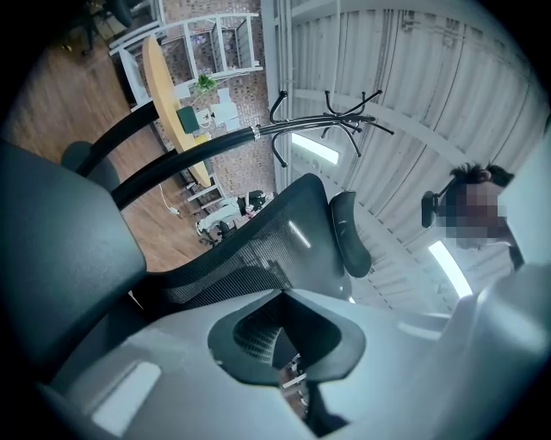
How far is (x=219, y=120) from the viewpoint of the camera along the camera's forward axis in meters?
0.72

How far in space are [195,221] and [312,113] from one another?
9.804 feet

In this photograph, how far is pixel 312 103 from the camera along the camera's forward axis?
6.091 ft

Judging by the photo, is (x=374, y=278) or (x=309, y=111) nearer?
(x=309, y=111)

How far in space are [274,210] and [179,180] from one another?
106.25 inches

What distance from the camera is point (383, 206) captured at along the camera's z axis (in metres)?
1.80

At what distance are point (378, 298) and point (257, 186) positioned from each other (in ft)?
14.52

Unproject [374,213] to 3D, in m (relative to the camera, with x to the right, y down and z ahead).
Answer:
(1.717, -0.157, 2.031)

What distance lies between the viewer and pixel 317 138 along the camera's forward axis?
2.23m

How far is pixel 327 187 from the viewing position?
265.1 cm

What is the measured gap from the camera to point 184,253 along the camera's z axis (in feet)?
4.38

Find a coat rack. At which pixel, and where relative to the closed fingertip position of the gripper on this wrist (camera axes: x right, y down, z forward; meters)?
(328,121), offset (0.188, -0.452, 0.308)

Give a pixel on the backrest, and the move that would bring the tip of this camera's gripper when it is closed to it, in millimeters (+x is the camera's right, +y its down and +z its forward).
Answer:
[276, 241], offset (-12, -12, 173)

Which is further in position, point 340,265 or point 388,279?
point 388,279

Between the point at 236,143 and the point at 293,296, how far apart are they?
39.6 centimetres

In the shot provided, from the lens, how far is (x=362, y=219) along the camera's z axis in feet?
7.10

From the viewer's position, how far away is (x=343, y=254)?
0.42m

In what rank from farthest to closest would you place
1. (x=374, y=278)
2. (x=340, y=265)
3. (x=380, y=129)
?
1. (x=374, y=278)
2. (x=380, y=129)
3. (x=340, y=265)

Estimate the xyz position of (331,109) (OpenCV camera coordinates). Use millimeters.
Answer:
(220, -474, 421)
